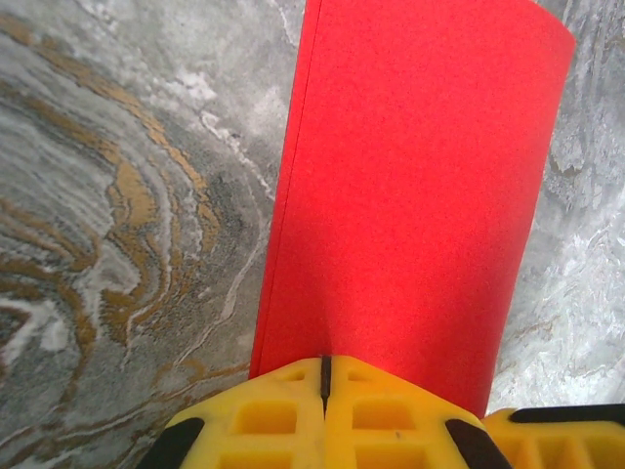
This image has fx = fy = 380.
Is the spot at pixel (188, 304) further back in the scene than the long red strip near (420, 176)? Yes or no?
No
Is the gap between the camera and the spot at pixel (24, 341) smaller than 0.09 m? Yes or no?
Yes
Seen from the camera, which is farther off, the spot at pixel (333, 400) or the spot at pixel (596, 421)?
The spot at pixel (596, 421)
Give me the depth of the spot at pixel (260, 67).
0.07 m
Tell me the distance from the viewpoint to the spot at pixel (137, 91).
0.06 m
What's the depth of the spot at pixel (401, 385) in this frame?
0.07 m
